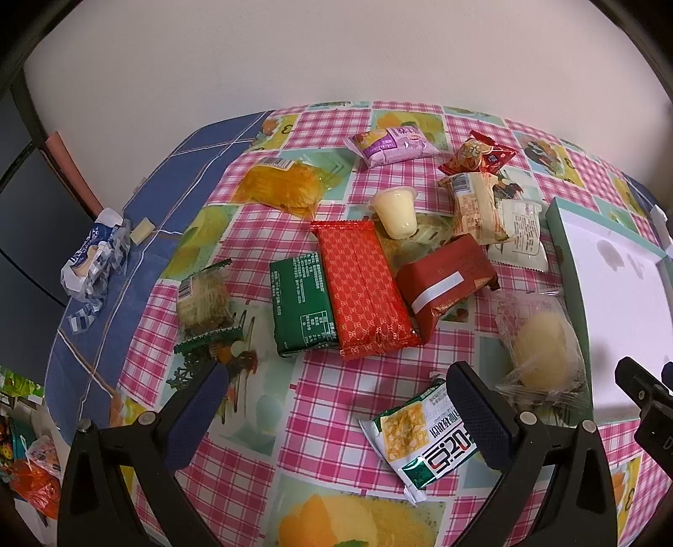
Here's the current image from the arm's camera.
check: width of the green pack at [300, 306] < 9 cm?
yep
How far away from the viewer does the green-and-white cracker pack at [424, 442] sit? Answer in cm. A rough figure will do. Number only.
12
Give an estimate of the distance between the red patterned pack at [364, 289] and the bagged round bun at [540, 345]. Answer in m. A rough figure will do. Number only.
0.13
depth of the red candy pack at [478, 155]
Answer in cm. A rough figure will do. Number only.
22
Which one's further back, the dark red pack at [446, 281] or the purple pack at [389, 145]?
purple pack
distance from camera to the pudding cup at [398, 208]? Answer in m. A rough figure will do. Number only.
0.21
